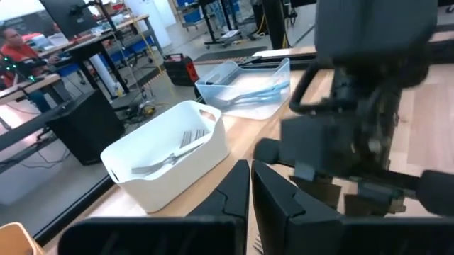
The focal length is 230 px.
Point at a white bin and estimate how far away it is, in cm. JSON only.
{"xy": [153, 141], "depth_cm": 45.3}
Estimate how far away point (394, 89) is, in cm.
17.8
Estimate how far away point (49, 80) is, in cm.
219.6
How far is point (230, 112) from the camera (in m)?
0.55
